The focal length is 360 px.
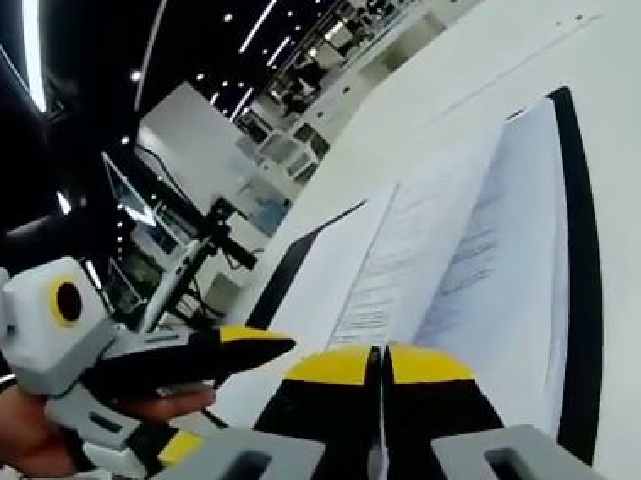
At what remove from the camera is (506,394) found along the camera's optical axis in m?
0.127

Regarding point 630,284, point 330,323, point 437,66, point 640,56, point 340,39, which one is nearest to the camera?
point 630,284

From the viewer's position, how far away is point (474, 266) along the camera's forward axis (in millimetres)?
199

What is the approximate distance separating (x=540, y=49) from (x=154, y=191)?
2.313 feet

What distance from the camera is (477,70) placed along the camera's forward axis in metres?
0.431

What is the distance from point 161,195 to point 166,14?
360.4 centimetres

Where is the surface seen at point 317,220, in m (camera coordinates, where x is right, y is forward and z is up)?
(-0.006, 0.592, 0.032)

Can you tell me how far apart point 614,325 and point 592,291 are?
0.072 ft

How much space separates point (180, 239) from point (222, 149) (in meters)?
4.292

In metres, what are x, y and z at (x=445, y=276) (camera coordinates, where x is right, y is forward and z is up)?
(0.079, 0.218, -0.024)

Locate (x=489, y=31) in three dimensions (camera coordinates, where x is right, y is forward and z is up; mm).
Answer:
(295, 506, 370)

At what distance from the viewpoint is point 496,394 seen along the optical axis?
131 mm

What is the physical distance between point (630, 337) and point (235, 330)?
0.725 ft

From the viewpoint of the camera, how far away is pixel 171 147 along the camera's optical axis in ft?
14.378

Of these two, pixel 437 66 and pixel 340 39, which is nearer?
pixel 437 66

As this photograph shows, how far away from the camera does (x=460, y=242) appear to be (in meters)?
0.226

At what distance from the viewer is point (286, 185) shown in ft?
12.273

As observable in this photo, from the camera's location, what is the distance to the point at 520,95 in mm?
287

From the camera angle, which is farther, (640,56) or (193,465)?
(640,56)

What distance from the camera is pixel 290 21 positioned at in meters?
5.167

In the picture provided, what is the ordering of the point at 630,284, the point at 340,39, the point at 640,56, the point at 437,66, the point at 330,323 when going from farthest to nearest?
the point at 340,39
the point at 437,66
the point at 330,323
the point at 640,56
the point at 630,284

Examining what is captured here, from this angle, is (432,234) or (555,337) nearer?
(555,337)

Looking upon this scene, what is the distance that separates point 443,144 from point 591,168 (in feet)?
0.706
